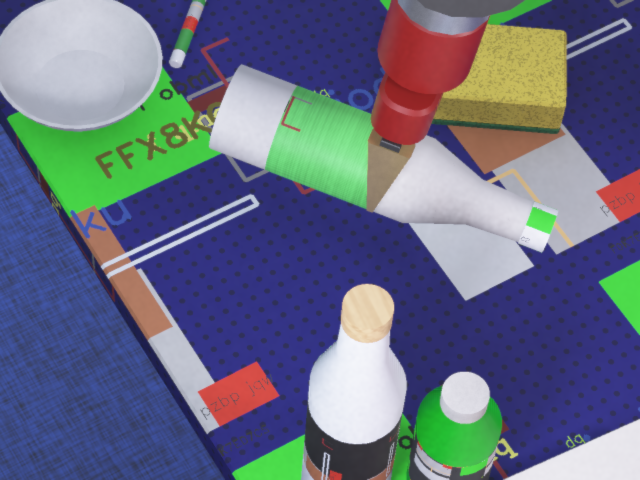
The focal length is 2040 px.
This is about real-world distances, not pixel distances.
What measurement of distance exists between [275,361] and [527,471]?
19.9 cm

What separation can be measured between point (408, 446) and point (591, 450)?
0.127 m

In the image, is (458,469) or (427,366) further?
(427,366)

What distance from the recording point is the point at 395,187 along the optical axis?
4.356ft

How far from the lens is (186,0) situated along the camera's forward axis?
1591 millimetres

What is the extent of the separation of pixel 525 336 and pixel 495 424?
0.155 metres

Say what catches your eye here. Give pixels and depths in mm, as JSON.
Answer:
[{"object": "sponge", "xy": [511, 83], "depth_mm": 1516}, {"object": "bowl", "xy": [78, 63], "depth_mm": 1548}]

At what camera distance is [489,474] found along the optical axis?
4.436 feet

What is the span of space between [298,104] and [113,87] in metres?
0.248

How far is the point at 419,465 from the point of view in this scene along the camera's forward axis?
1330 mm

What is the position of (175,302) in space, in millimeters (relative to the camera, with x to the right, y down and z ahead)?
(-102, 44, 1444)

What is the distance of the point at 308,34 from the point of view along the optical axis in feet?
5.178

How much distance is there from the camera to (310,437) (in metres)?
1.294

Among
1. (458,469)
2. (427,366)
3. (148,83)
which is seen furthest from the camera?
(148,83)

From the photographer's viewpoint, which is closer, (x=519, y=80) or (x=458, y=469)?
(x=458, y=469)

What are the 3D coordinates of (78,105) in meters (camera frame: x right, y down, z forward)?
(-0.181, -0.101, 1.527)

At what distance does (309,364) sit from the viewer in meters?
1.422

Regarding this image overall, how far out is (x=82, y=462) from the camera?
2.247 meters
